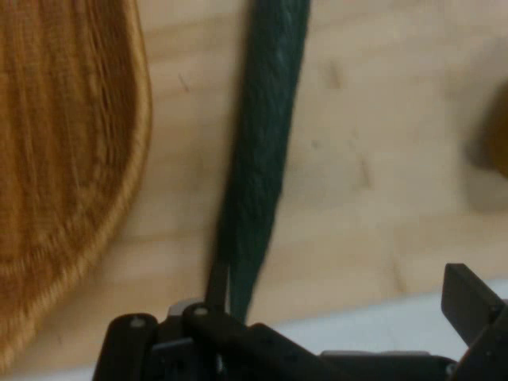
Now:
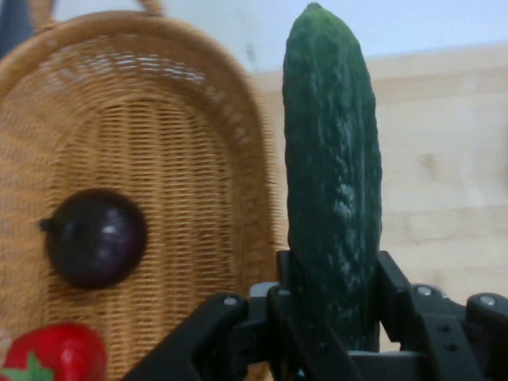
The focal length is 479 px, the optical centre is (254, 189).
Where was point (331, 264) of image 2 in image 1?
moved
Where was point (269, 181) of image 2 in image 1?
out of view
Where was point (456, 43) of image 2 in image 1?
out of view
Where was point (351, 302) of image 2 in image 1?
moved
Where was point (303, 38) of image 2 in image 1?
out of view
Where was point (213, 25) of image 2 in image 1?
out of view
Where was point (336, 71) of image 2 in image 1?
out of view
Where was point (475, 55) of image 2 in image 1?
out of view
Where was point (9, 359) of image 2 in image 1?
out of view
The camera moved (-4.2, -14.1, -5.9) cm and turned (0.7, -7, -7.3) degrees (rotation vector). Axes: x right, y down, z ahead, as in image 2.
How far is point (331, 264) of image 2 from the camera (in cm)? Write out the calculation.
Match in image 1: it moved, so can't triangulate
Depth ≈ 15.3 cm
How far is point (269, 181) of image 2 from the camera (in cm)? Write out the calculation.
Match in image 1: out of view, so can't triangulate
Depth ≈ 34.5 cm
